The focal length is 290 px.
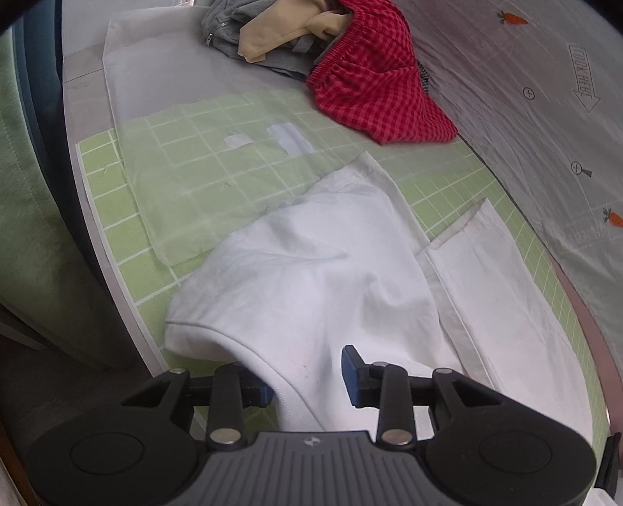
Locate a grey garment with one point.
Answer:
[233, 30]

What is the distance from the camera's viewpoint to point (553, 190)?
455mm

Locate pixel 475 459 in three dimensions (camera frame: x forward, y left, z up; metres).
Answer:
(0.047, -0.035, -0.038)

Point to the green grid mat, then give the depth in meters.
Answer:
[194,164], 0.257 meters

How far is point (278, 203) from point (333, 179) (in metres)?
0.067

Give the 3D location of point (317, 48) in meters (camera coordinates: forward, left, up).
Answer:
(0.382, -0.007, 0.401)

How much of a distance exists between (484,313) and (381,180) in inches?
8.00

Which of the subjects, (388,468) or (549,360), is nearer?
(388,468)

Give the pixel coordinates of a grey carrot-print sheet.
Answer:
[545, 97]

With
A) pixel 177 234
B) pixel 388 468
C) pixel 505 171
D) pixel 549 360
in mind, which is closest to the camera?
pixel 388 468

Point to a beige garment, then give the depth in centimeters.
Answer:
(280,35), 33.8 centimeters

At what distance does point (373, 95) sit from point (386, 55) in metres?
0.082

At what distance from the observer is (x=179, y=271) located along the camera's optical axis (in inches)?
8.30

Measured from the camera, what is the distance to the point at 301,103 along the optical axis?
36.7 centimetres

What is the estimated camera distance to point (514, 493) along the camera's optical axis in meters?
0.034

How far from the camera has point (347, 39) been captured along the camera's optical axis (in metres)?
0.332

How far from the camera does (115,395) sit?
663mm

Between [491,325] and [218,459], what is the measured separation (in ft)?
1.151

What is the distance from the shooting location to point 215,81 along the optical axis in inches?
12.90

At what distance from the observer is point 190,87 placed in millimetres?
306

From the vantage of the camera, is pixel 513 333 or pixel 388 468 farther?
pixel 513 333
